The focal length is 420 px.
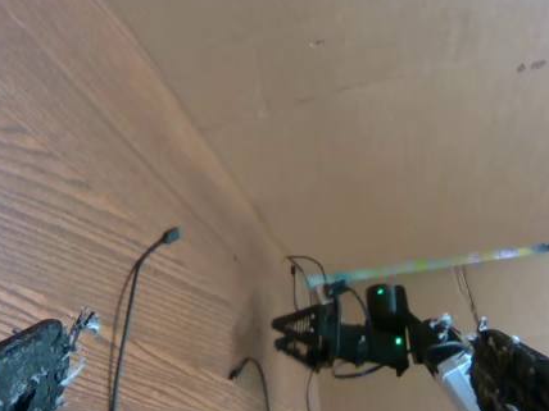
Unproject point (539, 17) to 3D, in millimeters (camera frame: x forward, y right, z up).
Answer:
(559, 362, 258)

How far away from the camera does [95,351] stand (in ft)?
1.19

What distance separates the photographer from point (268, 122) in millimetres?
708

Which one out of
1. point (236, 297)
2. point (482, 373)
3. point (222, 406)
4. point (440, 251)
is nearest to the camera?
point (482, 373)

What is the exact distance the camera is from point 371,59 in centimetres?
61.0

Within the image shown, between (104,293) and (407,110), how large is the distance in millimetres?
548

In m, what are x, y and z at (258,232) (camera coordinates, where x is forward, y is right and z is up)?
(0.907, -0.035, -0.058)

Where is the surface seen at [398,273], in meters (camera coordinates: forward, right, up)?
(1.248, 0.370, -0.203)

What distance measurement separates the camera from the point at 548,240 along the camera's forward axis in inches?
43.63

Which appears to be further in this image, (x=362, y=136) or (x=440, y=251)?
(x=440, y=251)

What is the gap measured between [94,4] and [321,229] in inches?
27.78

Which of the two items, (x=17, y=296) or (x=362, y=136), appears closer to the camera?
(x=17, y=296)

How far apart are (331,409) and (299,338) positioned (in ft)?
1.95

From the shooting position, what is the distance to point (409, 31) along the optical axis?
1.875 ft

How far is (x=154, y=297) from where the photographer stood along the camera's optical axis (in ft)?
1.54

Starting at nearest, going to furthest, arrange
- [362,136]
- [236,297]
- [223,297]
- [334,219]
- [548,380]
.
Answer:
1. [548,380]
2. [223,297]
3. [236,297]
4. [362,136]
5. [334,219]

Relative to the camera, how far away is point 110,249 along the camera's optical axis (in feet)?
1.35

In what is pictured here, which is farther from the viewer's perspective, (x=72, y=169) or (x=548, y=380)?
(x=72, y=169)

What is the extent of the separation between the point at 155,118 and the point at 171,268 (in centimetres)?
20.2

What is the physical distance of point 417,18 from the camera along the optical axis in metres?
0.56

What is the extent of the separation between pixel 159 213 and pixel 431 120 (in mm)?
489

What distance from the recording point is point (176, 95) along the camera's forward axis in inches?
25.15

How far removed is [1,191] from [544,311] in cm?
121.1
